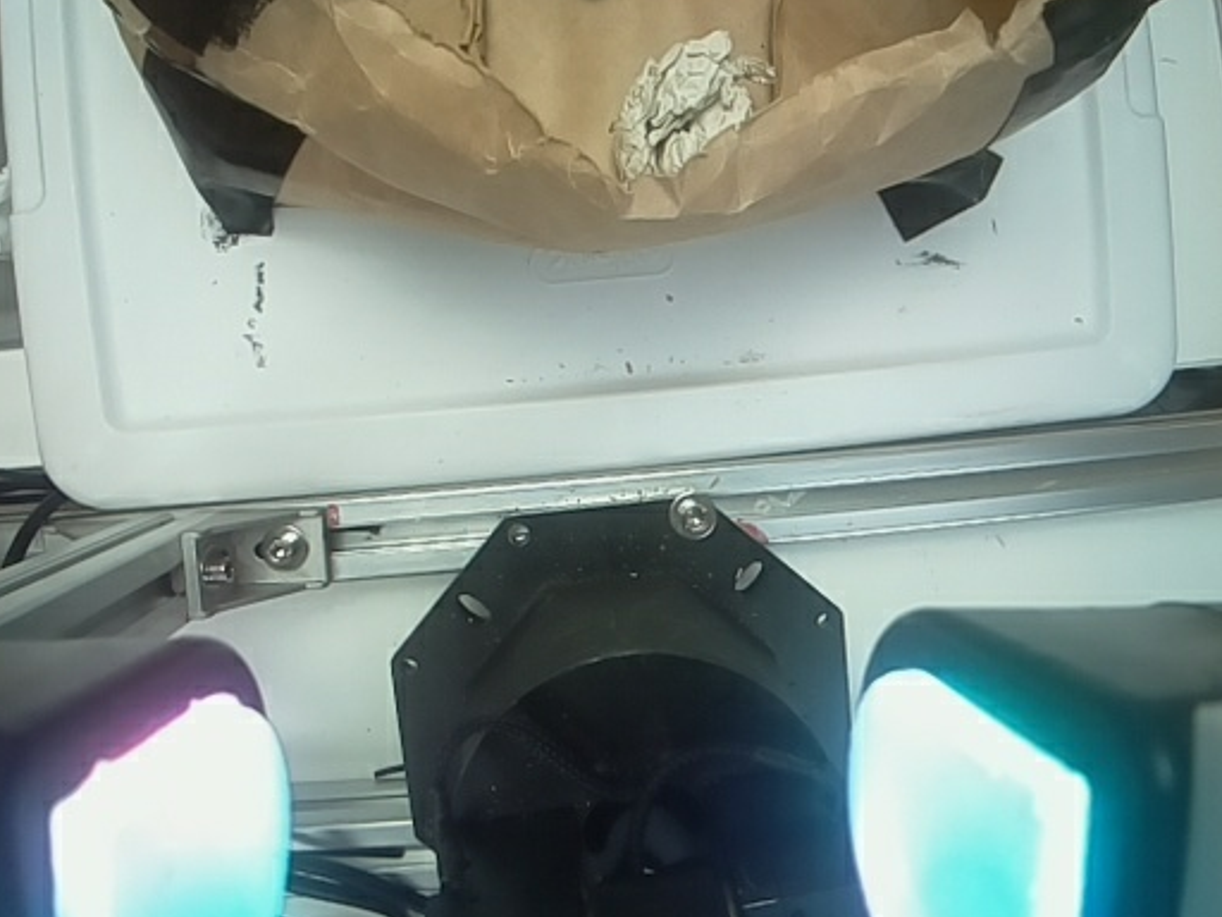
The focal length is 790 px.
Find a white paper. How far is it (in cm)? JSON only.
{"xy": [683, 101], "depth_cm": 26.9}
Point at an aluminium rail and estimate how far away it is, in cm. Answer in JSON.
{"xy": [958, 483], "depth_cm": 29.0}
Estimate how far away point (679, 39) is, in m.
0.275
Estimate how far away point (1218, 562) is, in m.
0.285
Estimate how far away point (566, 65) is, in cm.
27.6
